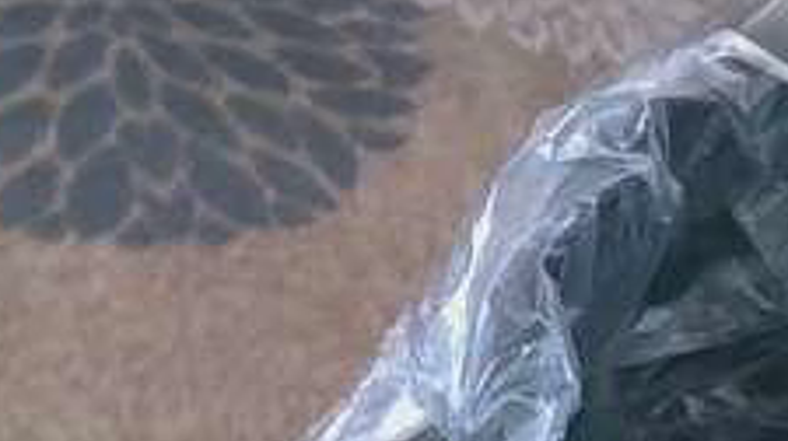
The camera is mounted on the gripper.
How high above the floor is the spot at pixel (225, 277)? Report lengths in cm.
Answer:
It's 0.0 centimeters up.
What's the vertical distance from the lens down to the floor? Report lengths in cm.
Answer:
It's 52.5 centimeters up.
